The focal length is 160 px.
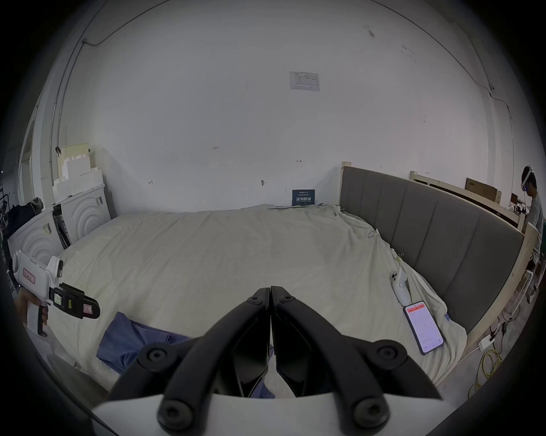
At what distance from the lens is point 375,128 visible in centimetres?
103.0

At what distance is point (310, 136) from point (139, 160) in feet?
4.767

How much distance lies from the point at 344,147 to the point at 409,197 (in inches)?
31.60

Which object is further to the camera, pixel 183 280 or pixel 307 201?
pixel 307 201

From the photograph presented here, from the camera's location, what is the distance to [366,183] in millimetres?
756

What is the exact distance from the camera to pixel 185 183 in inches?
44.96

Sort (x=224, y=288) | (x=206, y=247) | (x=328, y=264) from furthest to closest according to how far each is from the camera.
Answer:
(x=206, y=247) > (x=328, y=264) > (x=224, y=288)

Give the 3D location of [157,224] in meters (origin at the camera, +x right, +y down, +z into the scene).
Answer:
(-0.774, 0.041, 0.902)

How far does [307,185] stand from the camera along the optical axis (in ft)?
3.937

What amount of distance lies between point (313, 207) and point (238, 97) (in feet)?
3.209

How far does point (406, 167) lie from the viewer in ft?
3.777

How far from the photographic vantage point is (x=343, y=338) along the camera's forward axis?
5.0 centimetres

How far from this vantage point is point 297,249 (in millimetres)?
631

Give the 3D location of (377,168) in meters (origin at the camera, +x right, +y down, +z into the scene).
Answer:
(0.891, -0.431, 1.158)

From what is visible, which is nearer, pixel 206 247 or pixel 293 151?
pixel 206 247

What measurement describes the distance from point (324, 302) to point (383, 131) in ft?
4.625

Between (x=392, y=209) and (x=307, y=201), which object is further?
(x=307, y=201)

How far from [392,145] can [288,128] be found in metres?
0.944

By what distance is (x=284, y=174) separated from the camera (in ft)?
3.815

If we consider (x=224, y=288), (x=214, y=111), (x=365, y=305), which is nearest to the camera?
(x=365, y=305)

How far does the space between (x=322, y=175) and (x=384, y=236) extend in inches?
27.77

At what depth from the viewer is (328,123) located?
102.8 centimetres

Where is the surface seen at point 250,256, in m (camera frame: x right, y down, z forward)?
(-0.087, 0.144, 0.600)
